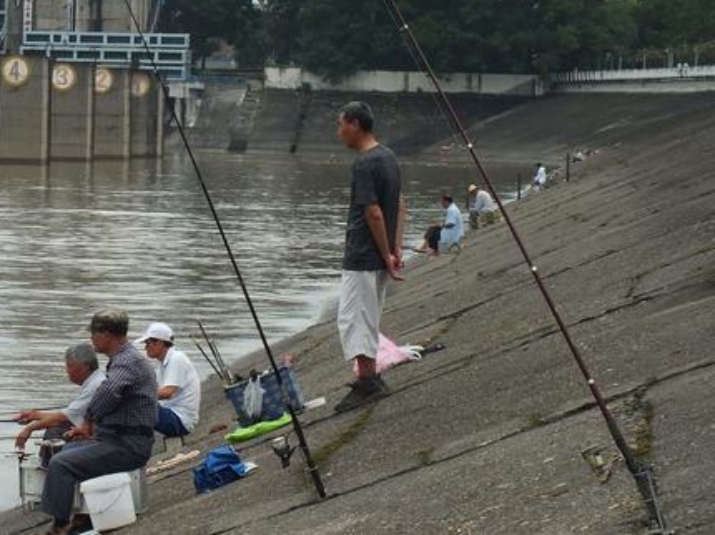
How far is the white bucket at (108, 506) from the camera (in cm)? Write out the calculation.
Opposite edges: (103, 475), (118, 528)
Actual size ≈ 28.2 cm
Size in the image = √((118 - 103)² + (528 - 475)²) = 55 px
Focal length ≈ 2050 px
Distance = focal length × actual size / size in the image = 2050 × 28.2 / 55 = 1051.1 cm
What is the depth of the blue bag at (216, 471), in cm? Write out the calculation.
Opposite edges: (193, 482), (243, 461)
Actual size ≈ 29.6 cm
Size in the image = √((243 - 193)² + (482 - 461)²) = 54 px
Distance = focal length × actual size / size in the image = 2050 × 29.6 / 54 = 1123.7 cm
